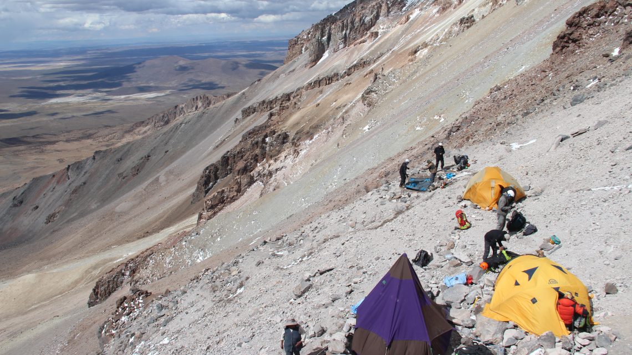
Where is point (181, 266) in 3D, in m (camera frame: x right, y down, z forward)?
(-7.28, 4.82, 23.59)

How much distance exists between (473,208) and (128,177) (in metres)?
55.4

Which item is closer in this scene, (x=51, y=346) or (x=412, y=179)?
(x=412, y=179)

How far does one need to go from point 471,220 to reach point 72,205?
58516mm

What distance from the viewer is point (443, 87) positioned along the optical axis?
25.5 metres

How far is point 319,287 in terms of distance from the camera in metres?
11.3

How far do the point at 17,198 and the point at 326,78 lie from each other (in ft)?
169

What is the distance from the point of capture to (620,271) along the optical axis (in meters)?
7.11

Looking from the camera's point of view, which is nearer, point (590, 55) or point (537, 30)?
point (590, 55)

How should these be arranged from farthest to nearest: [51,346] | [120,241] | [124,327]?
[120,241]
[51,346]
[124,327]

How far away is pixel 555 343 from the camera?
6.35 m

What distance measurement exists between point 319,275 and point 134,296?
10.2 metres

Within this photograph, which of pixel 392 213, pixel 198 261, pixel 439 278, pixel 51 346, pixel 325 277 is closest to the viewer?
pixel 439 278

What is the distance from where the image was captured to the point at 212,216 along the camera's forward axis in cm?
3028

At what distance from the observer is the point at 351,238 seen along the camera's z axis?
44.3ft

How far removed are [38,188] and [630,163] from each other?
7630 cm

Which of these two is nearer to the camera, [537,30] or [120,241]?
[537,30]

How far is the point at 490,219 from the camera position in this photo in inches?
421

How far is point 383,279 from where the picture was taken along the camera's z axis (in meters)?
7.91

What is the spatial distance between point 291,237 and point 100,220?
36.0m

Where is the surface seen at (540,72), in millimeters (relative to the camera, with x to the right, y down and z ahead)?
(9383, -4373, 18250)

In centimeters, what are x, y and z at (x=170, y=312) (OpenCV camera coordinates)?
(-518, 479, 1555)

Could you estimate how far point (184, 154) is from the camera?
5875cm
